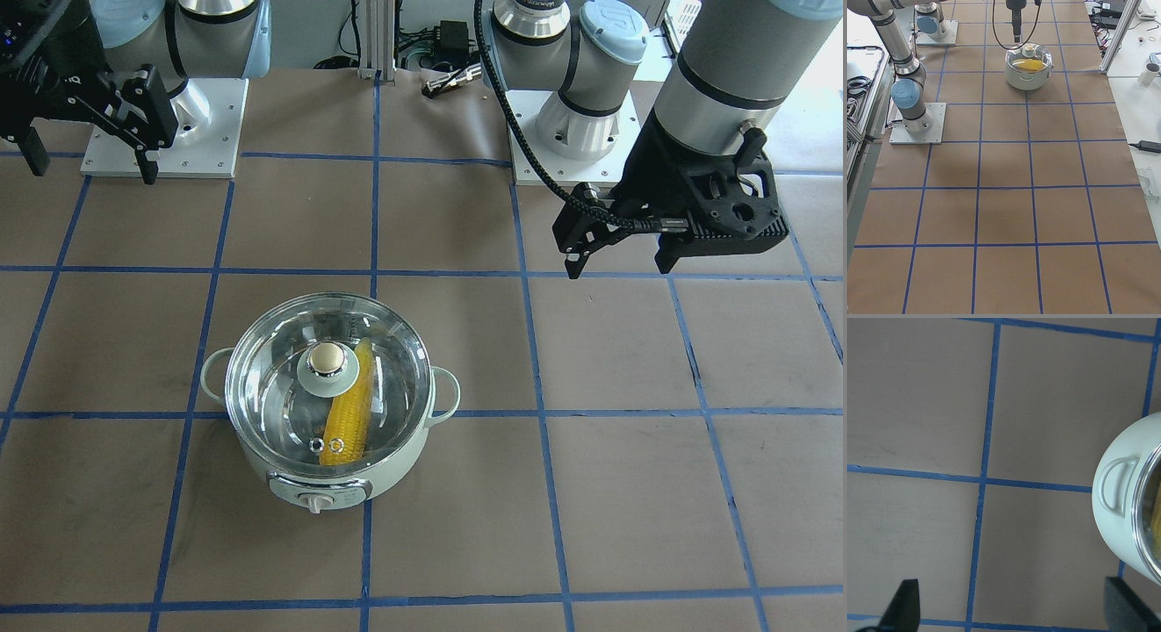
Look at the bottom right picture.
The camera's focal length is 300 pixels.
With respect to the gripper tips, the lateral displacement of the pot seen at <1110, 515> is 146 mm to the right.
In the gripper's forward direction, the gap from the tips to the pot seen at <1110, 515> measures 222 mm.
